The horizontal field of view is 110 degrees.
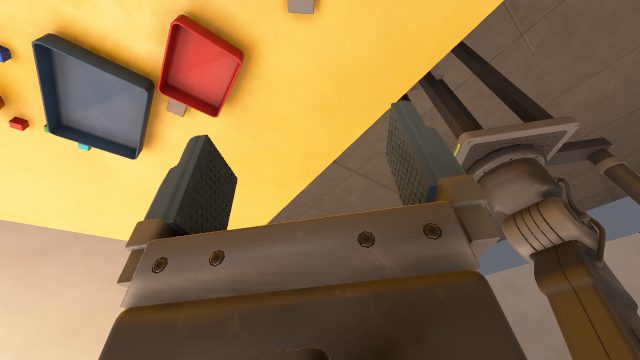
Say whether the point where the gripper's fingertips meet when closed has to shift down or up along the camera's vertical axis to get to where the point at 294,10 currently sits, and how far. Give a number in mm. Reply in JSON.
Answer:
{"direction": "up", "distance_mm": 226}

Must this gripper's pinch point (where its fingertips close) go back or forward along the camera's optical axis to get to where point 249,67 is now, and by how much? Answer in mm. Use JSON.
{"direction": "forward", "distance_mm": 271}

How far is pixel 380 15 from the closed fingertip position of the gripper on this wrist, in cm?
34.1

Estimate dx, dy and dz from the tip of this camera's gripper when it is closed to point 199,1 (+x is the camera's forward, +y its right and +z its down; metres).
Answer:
(0.196, -0.164, -0.237)

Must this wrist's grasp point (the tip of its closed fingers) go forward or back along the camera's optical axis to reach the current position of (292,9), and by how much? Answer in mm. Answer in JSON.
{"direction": "forward", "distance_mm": 198}

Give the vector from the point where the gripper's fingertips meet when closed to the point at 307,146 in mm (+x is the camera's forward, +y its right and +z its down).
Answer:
(423, -21, -62)

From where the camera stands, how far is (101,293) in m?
1.633

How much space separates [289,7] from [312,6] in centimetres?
3.3

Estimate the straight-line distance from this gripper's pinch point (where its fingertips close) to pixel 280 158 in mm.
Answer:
460

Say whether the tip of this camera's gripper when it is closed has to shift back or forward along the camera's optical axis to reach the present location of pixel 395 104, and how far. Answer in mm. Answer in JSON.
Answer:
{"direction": "back", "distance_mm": 20}

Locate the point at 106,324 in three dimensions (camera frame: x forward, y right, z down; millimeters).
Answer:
(1567, -1473, 997)

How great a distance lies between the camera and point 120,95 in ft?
1.368

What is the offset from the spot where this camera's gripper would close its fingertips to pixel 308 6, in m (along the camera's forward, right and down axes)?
(0.197, -0.007, -0.230)

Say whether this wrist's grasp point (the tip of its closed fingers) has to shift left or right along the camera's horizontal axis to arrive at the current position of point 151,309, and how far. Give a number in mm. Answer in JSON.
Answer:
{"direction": "left", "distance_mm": 35}

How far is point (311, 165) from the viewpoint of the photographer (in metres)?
0.606

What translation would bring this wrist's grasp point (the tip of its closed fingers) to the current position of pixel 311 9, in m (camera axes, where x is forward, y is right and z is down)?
(0.200, -0.003, -0.228)

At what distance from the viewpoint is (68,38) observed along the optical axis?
0.350m

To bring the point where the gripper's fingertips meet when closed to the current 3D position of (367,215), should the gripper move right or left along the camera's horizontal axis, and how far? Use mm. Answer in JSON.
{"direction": "right", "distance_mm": 23}

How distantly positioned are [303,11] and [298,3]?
0.038 ft
